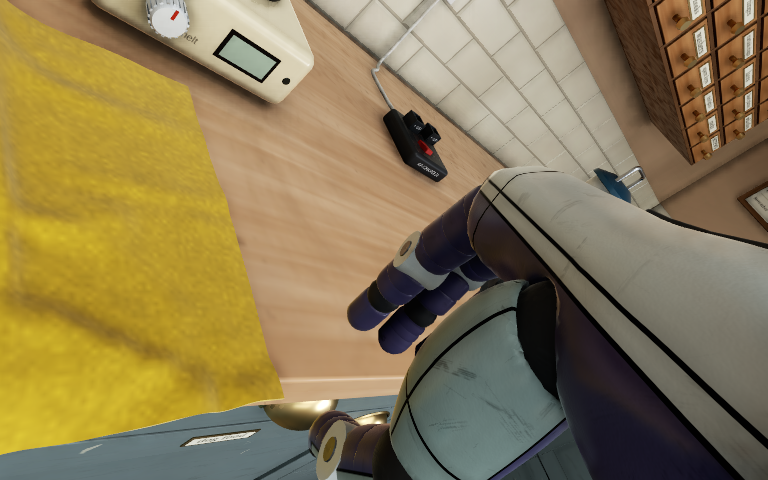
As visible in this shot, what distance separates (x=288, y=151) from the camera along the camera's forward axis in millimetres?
398

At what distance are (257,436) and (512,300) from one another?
1.596ft

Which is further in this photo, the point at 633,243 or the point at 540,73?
the point at 540,73

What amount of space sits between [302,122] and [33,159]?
10.61 inches

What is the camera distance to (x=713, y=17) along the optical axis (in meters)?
0.82

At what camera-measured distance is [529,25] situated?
93.2cm

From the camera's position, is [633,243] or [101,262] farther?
[101,262]

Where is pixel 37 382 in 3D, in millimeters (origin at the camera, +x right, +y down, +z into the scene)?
(-121, 50, 160)

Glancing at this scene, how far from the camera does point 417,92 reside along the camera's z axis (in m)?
0.98

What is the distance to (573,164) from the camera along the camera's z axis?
1.47 metres

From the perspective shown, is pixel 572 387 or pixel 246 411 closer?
pixel 572 387

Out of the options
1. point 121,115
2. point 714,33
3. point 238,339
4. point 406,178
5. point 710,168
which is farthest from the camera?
point 710,168

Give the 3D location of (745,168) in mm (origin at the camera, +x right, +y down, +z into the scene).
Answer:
(1461, -289, 1855)

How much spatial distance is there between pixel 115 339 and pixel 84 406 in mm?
27

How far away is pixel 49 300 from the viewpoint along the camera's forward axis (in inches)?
7.01

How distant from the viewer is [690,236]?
0.231ft

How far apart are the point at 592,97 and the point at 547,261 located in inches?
51.03

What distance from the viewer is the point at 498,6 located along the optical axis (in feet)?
2.85

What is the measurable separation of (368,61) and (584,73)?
605 millimetres

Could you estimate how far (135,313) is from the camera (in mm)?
203

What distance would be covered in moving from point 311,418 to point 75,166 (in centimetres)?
28.6

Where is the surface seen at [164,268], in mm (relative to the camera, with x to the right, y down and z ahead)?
(-110, 14, 229)

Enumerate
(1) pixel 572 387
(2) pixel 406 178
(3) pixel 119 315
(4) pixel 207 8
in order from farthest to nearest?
(2) pixel 406 178
(4) pixel 207 8
(3) pixel 119 315
(1) pixel 572 387
